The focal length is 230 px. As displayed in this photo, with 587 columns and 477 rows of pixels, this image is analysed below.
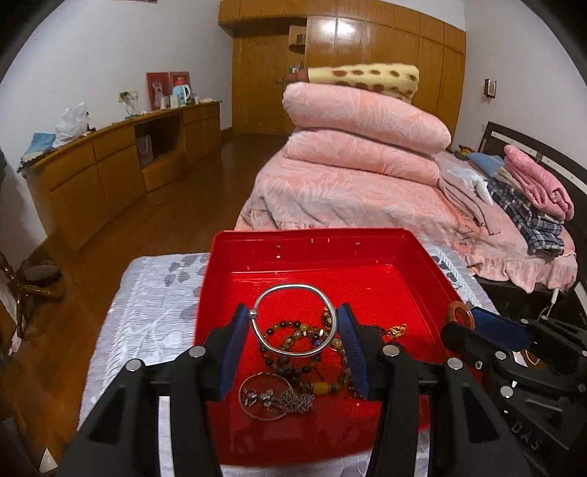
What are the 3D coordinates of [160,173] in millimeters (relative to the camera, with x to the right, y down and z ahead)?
(-1059, -612, 1498)

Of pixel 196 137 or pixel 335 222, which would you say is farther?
pixel 196 137

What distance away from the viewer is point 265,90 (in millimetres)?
2889

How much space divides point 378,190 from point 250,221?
42.9cm

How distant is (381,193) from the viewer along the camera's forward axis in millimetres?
673

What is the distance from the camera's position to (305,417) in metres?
0.156

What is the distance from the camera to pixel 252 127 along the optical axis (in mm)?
3325

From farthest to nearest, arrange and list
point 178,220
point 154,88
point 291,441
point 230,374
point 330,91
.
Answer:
point 154,88 > point 178,220 > point 330,91 > point 291,441 > point 230,374

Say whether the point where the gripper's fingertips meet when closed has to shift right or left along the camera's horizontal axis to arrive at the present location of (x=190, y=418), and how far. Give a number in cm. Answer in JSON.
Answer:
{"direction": "left", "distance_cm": 2.8}

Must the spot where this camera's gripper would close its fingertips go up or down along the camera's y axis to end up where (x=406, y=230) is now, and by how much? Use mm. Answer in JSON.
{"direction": "up", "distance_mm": 61}

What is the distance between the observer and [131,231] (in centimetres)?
111.9

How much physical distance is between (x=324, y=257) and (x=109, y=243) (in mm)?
1359

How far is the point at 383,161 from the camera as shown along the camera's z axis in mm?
733

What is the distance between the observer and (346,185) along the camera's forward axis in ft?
2.255

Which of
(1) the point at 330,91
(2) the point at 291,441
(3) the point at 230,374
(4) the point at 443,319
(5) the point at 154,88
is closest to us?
(3) the point at 230,374

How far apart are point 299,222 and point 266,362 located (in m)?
0.521

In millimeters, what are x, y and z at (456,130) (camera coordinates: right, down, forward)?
(2359, -1740, 2292)

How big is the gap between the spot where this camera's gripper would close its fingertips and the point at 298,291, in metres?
0.142

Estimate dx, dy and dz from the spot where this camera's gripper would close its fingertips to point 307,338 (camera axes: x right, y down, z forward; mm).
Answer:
(14, 55, 86)

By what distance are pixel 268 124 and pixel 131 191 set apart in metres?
2.668

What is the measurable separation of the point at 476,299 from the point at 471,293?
0.55 inches

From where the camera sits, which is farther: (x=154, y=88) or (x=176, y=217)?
(x=154, y=88)

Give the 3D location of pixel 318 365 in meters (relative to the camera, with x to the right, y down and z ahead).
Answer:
(0.023, 0.111, 0.196)

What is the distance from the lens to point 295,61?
2424 mm

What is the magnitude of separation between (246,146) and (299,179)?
227.0 cm

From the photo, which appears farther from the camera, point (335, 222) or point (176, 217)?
point (176, 217)

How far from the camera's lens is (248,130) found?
337.2cm
